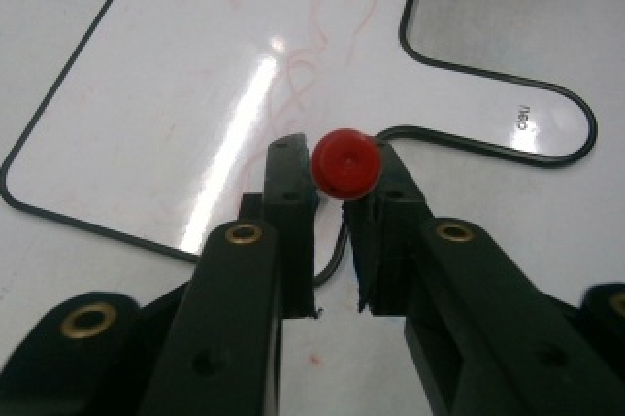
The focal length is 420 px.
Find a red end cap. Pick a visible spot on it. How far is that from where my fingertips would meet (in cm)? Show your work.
Where the fingertips would meet: pixel (323, 180), depth: about 10.8 cm
Red end cap: pixel (346, 162), depth: about 8.5 cm
Ahead = object depth - fingertip depth = 8.5 - 10.8 = -2.3 cm
Right of the fingertips: about 0.4 cm
Down from the fingertips: about -0.3 cm
Total distance = sqrt(ahead^2 + right^2 + down^2) = sqrt((-2.3)^2 + 0.4^2 + (-0.3)^2) = 2.4 cm
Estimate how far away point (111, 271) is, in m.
0.174
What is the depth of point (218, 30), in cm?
21.8
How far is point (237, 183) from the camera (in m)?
0.183
